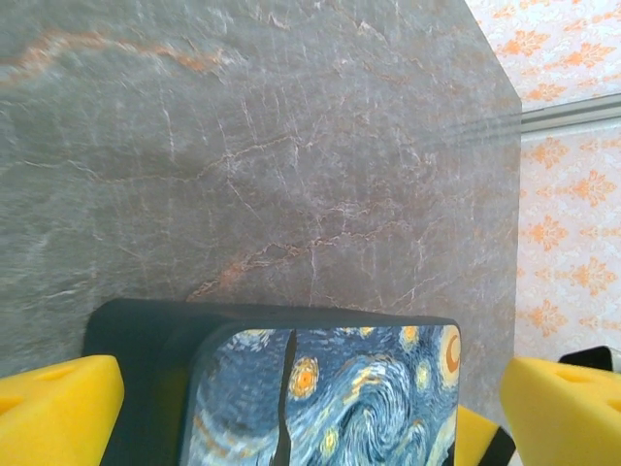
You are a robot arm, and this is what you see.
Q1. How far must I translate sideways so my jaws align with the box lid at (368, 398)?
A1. right by 0.021 metres

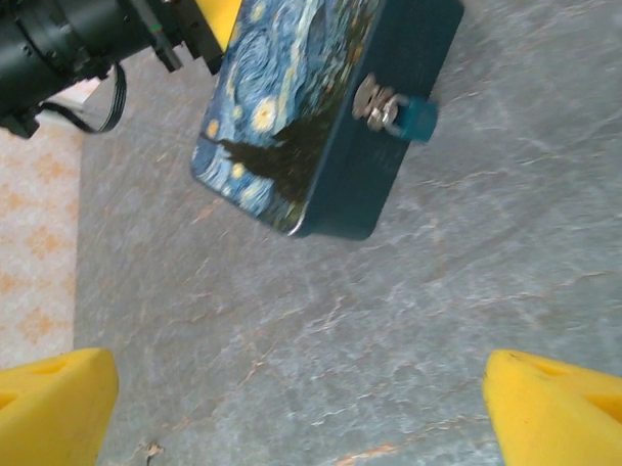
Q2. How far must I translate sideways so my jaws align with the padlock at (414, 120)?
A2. right by 0.068 metres

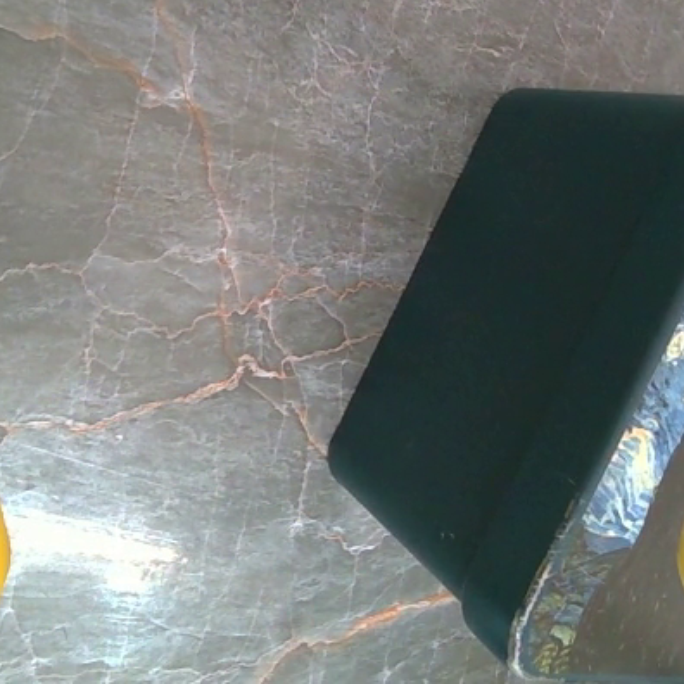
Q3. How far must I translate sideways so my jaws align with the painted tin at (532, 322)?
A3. right by 0.042 metres

